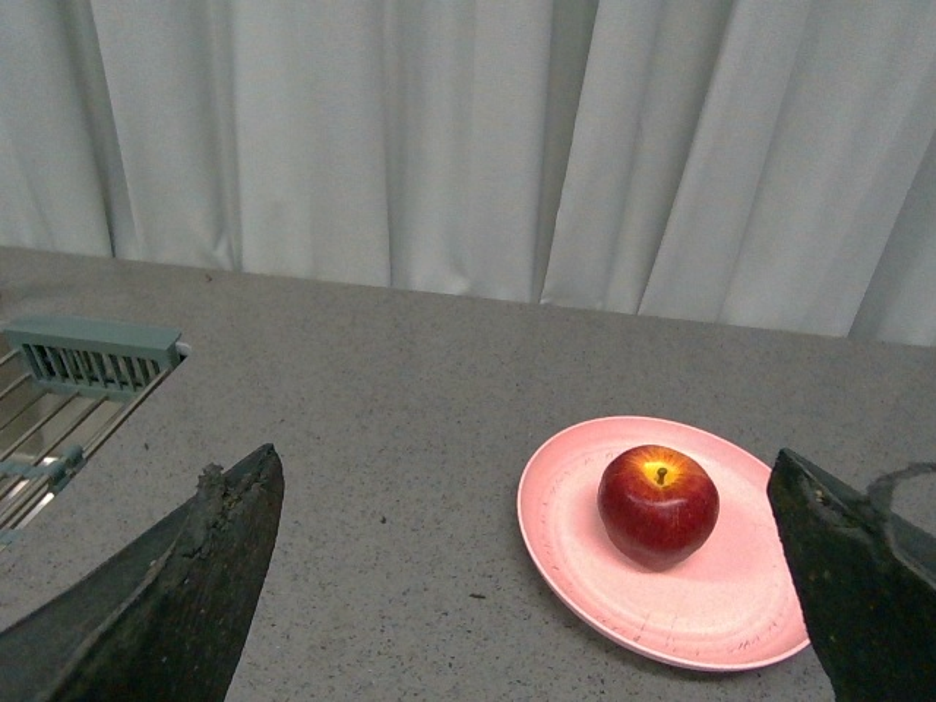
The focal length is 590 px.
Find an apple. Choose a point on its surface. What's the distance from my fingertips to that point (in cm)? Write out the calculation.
Where the fingertips would meet: pixel (526, 466), depth ≈ 10.2 cm
Apple: pixel (658, 505), depth ≈ 38.5 cm
Forward = object depth - fingertip depth = 38.5 - 10.2 = 28.3 cm
Right of the fingertips ≈ 11.6 cm
Down from the fingertips ≈ 7.8 cm
Distance = √(forward² + right² + down²) = √(28.3² + 11.6² + 7.8²) = 31.6 cm
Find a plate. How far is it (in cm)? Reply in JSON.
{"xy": [578, 549], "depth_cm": 43.2}
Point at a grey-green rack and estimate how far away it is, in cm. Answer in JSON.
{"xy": [88, 359], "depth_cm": 65.7}
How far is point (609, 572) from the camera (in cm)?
41.8
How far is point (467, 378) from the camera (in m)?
0.624
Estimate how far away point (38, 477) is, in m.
0.514
